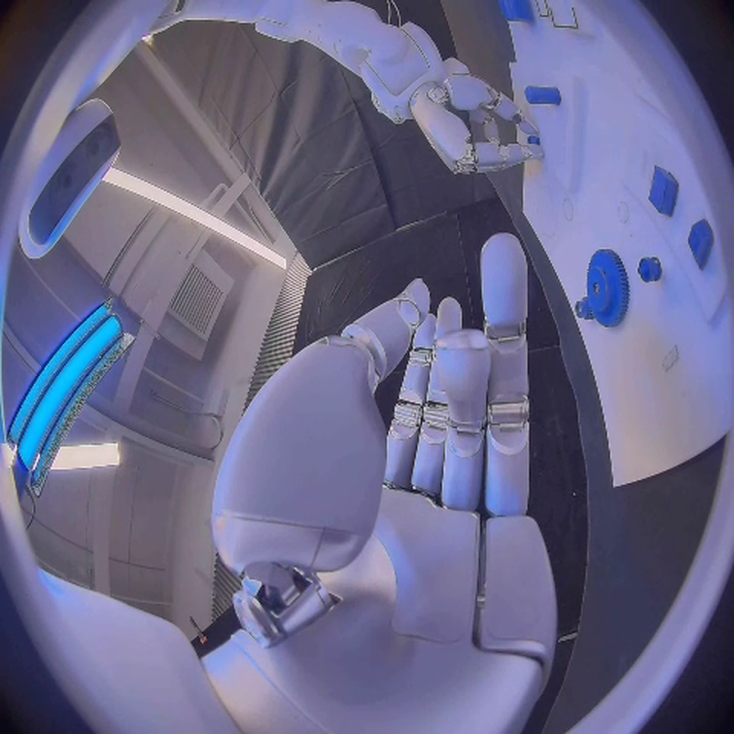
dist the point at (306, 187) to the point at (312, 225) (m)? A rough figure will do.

~0.24 m.

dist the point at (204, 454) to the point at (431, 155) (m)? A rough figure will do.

~2.13 m.

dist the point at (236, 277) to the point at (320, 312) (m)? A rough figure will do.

~1.22 m.

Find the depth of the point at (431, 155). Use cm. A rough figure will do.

~83 cm.

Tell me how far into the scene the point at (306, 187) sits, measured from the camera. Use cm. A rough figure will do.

~103 cm.

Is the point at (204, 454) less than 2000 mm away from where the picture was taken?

Yes.

